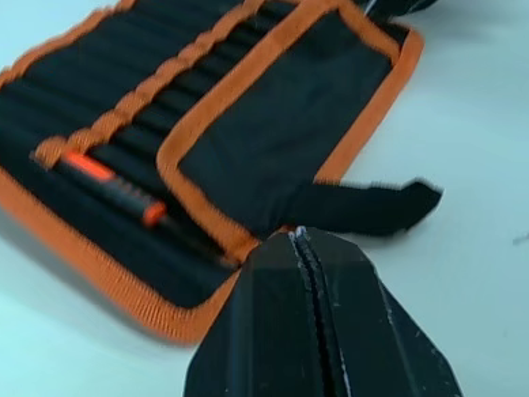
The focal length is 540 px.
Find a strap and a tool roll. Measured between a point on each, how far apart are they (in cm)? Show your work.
Strap: pixel (335, 208), depth: about 19.1 cm
Tool roll: pixel (192, 124), depth: about 21.1 cm
Gap in the image plane: about 6.2 cm
Depth gap = 21.1 - 19.1 = 2.0 cm
Distance = sqrt(gap in the image plane^2 + depth gap^2) = sqrt(6.2^2 + 2.0^2) = 6.5 cm
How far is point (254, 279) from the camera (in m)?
0.073
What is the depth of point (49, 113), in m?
0.220
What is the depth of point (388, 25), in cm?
26.7
